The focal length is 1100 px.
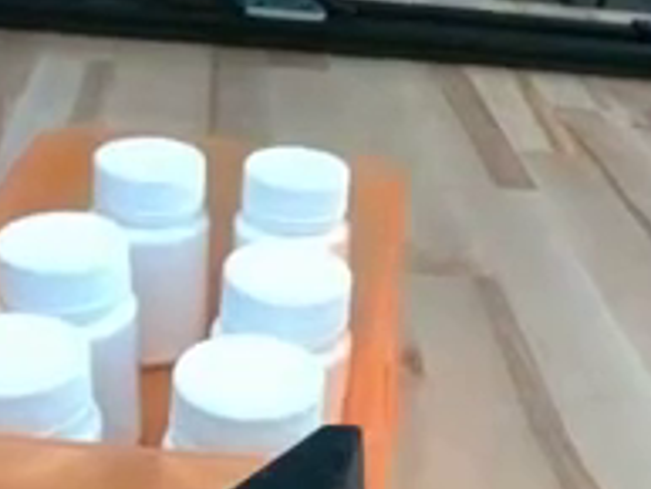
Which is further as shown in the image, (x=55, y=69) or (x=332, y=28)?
(x=332, y=28)

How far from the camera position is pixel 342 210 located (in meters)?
0.352

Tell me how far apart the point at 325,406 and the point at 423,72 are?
47.2cm

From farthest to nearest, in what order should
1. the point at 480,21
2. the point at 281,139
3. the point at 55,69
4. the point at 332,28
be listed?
the point at 480,21, the point at 332,28, the point at 55,69, the point at 281,139

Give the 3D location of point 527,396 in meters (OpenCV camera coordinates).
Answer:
(0.074, 0.056, 0.392)

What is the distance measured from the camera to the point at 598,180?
585mm

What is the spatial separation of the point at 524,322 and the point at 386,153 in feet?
0.569

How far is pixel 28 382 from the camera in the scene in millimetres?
253

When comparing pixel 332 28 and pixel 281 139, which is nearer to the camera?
pixel 281 139

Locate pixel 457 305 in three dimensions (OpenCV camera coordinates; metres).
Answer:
(0.055, 0.025, 0.450)

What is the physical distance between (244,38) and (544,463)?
1.437 ft

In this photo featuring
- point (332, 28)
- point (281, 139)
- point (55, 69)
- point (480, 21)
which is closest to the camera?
point (281, 139)

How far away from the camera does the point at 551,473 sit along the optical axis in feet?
1.155

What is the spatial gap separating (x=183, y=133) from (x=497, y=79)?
23.5 cm

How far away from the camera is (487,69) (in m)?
0.735

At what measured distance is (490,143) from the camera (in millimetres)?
616

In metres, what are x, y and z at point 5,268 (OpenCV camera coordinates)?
(-0.082, 0.007, 0.299)

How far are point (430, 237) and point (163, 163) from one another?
18.4cm

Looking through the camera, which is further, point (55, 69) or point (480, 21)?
point (480, 21)

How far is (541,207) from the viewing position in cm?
54.6

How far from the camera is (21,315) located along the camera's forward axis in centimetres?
27.4

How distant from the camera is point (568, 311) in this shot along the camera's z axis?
0.452 m

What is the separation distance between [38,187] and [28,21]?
0.366 meters
